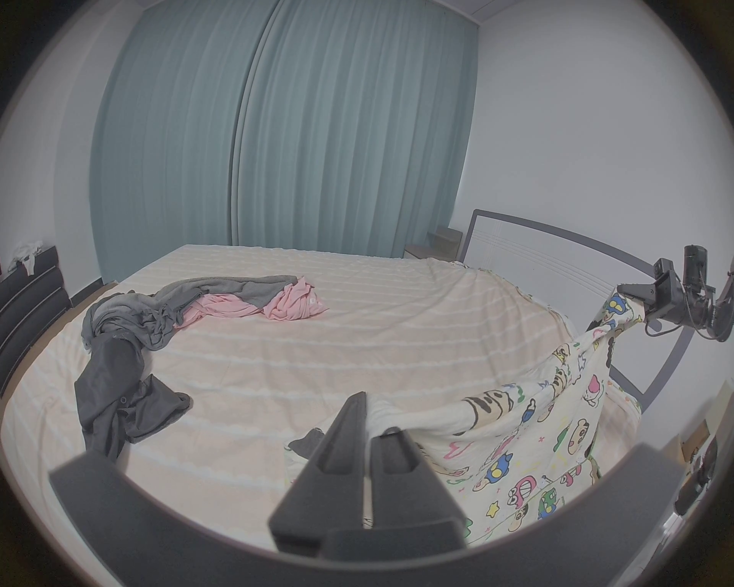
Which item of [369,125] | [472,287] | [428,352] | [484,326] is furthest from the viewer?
[369,125]

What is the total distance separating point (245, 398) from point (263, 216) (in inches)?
51.44

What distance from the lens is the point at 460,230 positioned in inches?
59.14

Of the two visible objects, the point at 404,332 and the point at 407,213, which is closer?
the point at 404,332

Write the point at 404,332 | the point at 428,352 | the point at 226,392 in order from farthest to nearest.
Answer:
1. the point at 404,332
2. the point at 428,352
3. the point at 226,392

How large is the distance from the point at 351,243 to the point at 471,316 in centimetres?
108.6

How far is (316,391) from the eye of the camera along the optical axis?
33.7 centimetres

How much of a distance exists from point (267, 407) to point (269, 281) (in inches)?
14.56

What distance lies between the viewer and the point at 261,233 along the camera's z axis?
4.262 ft

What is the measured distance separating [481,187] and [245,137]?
170.7 cm

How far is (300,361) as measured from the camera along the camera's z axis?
0.400 m

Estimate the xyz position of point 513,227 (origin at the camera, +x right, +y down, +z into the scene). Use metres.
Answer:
(0.893, -0.399, 0.989)

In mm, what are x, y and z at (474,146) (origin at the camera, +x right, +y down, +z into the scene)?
(884, -1187, 1243)

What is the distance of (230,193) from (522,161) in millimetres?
1935

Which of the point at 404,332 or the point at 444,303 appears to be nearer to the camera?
the point at 404,332

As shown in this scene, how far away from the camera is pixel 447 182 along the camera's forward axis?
1.492 m

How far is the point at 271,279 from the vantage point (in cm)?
55.9

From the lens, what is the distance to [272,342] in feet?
1.422

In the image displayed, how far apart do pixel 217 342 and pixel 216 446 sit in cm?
25.3

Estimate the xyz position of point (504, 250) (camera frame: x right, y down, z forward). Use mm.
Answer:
(865, -264, 1068)

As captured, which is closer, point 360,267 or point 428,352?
point 428,352

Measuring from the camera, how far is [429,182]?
147.1 centimetres

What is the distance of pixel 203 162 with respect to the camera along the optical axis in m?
0.952
